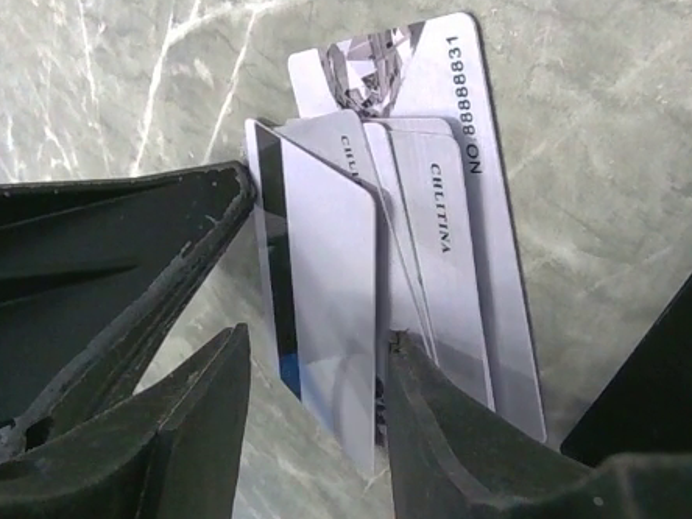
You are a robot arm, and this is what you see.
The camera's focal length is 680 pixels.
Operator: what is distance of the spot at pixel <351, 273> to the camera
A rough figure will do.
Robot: about 16 cm
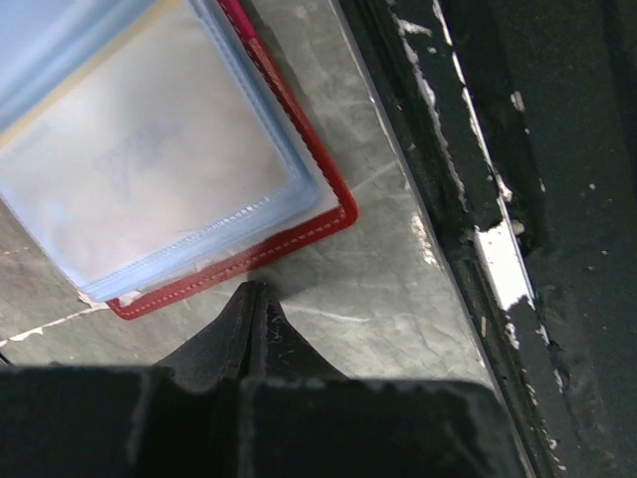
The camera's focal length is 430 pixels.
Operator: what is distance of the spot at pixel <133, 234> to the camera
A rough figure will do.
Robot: about 13 cm
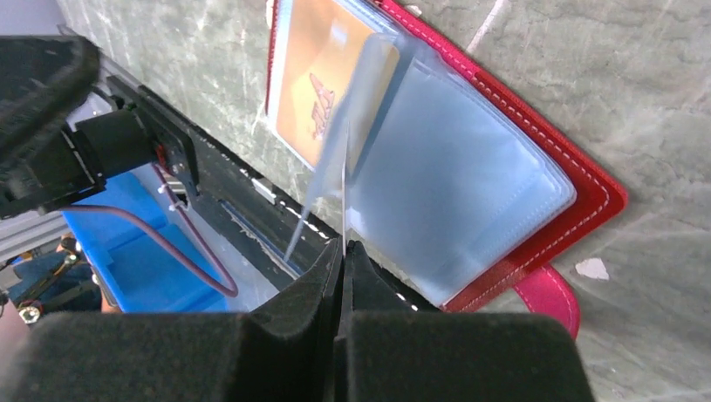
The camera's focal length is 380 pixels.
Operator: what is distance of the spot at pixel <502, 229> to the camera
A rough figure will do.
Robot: about 14 cm
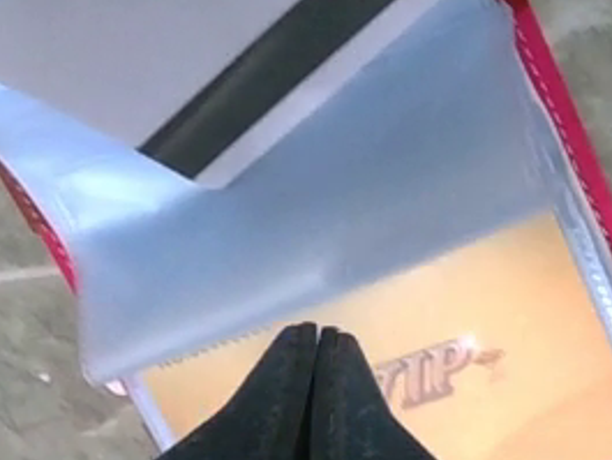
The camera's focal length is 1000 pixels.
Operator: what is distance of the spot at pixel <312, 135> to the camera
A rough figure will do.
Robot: about 17 cm
